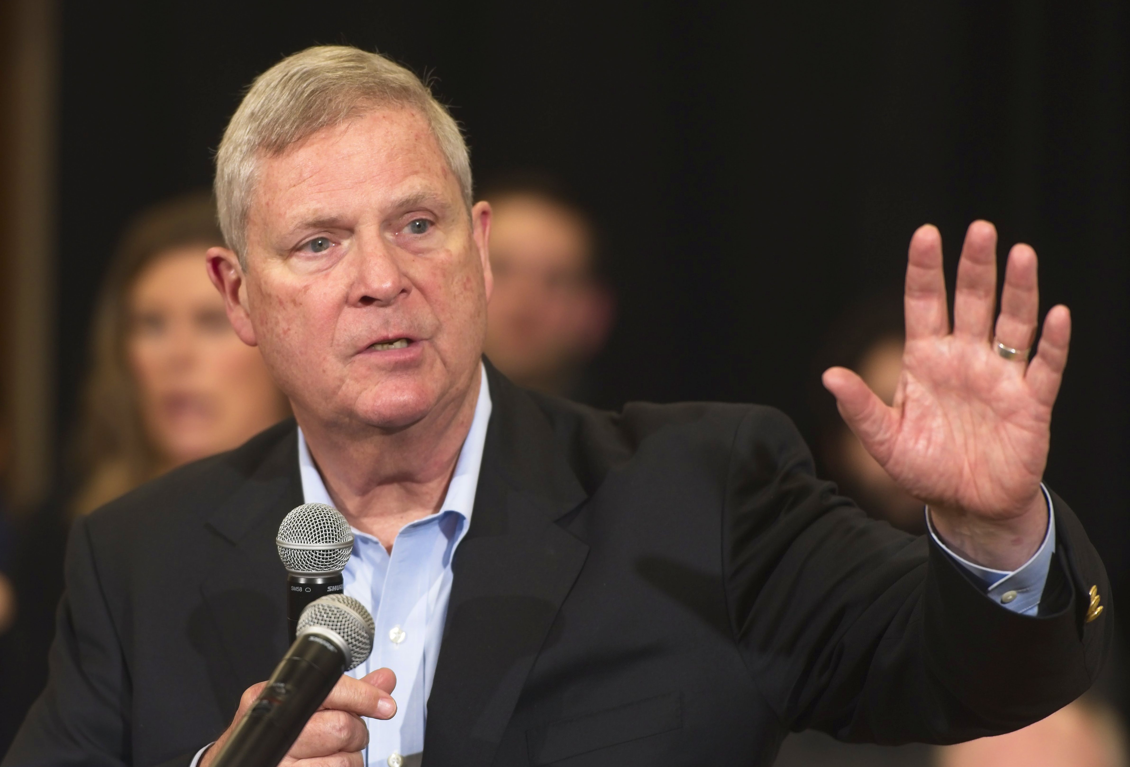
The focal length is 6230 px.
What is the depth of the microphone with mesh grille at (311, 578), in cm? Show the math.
Edge pixels: (280, 526), (293, 640)
Real size ≈ 8.1 cm
Size in pixels = √((293 − 280)² + (640 − 526)²) = 115 px
Depth = focal length × real size / size in pixels = 6230 × 8.1 / 115 = 438.8 cm
